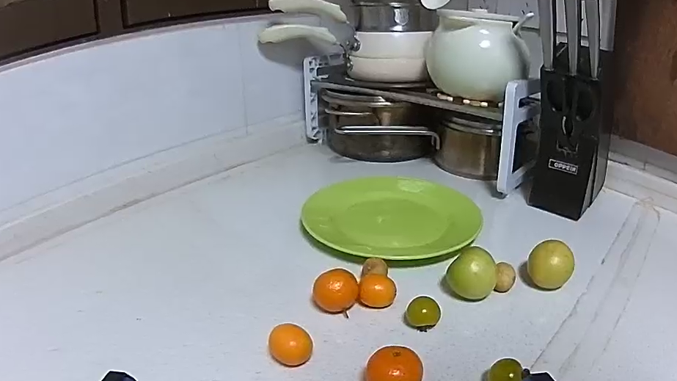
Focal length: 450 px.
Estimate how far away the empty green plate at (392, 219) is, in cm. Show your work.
True size ≈ 21.9 cm
Opposite edges: (301, 209), (481, 229)
Size in the image = √((481 - 301)² + (229 - 209)²) = 181 px
Distance from the camera = focal length × true size / size in the image = 450 × 21.9 / 181 = 54.4 cm
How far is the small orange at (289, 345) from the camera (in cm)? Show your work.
True size ≈ 3.7 cm
Opposite edges: (268, 334), (311, 356)
Size in the image = √((311 - 268)² + (356 - 334)²) = 48 px
Distance from the camera = focal length × true size / size in the image = 450 × 3.7 / 48 = 34.7 cm
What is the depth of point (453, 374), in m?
0.338
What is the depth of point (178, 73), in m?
0.638
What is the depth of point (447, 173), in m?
0.709
